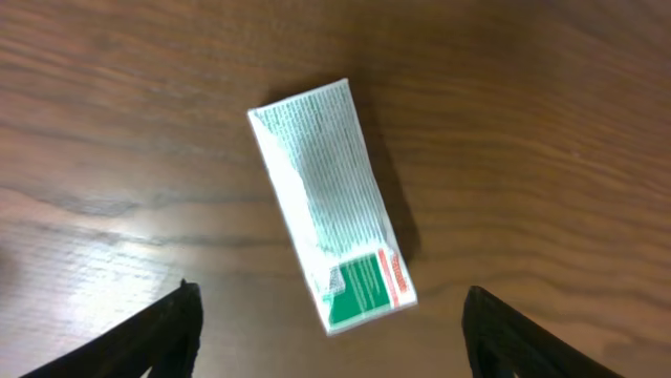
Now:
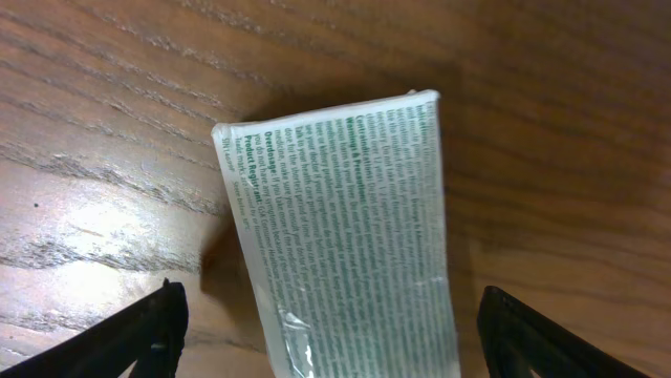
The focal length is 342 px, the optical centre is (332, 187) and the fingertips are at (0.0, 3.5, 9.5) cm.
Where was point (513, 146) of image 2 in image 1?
[404, 105]
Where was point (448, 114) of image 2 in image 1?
[361, 92]
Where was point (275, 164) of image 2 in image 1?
[279, 121]
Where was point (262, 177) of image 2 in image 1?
[274, 127]
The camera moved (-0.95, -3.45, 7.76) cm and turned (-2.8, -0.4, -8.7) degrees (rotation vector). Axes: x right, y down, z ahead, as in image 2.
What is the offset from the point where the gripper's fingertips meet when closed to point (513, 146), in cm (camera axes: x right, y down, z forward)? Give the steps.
Match in image 1: (404, 105)
Lens distortion: small
Without the rotation = (404, 105) rotated by (2.8, 0.4, 8.7) degrees = (420, 99)
Parallax in x = 420 - 513 = -93 px
Pixels from centre = 420 - 332 = 88 px
Depth = (focal length × move right - pixels from centre × move ahead) / parallax = (342 × (-0.95) - 88 × 7.76) / (-93) = (-324.9 - 682.88) / (-93) = -1007.78 / (-93) = 10.8 cm
Right of the camera = (x - centre x) × depth / focal length = (513 - 332) × 10.8 / 342 = 5.7 cm
Down from the camera = (y - centre y) × depth / focal length = (146 - 187) × 10.8 / 342 = -1.3 cm
From the fingertips = (right, down, depth) - fingertips = (5.7, -1.3, 10.8) - (0.0, 3.5, 9.5) = (5.7, -4.8, 1.3) cm
Between the fingers? no
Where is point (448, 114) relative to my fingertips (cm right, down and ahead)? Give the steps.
Match in image 1: (361, 92)
Lens distortion: small
Without the rotation = (361, 92) rotated by (2.8, 0.4, 8.7) degrees = (379, 80)
Parallax in x = 379 - 448 = -69 px
Pixels from centre = 379 - 332 = 47 px
Depth = (focal length × move right - pixels from centre × move ahead) / parallax = (342 × (-0.95) - 47 × 7.76) / (-69) = (-324.9 - 364.72) / (-69) = -689.62 / (-69) = 10.0 cm
Right of the camera = (x - centre x) × depth / focal length = (448 - 332) × 10.0 / 342 = 3.4 cm
Down from the camera = (y - centre y) × depth / focal length = (114 - 187) × 10.0 / 342 = -2.1 cm
From the fingertips = (right, down, depth) - fingertips = (3.4, -2.1, 10.0) - (0.0, 3.5, 9.5) = (3.4, -5.6, 0.5) cm
Between the fingers? no
